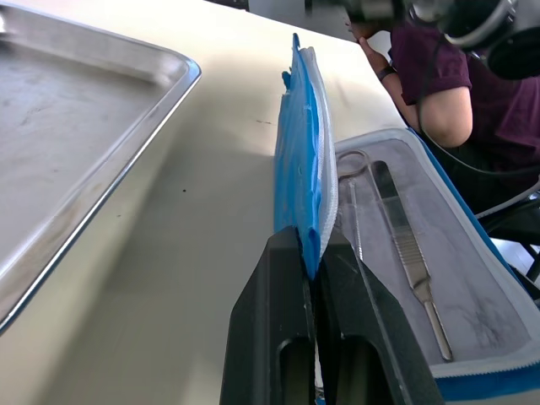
Which of these is closer to the viewer: the seated person at pixel (x=439, y=94) or pixel (x=483, y=231)?
Answer: Pixel (x=483, y=231).
What's the straight distance from pixel (x=139, y=92) over to pixel (x=483, y=231) in centimetres?
Answer: 25.5 centimetres.
Which is closer: pixel (x=102, y=233), pixel (x=199, y=380)?
Answer: Pixel (x=199, y=380).
Tell me how far into the scene pixel (x=311, y=238) sits, measured from the camera. I need it in centimetres.
Answer: 7.3 centimetres.
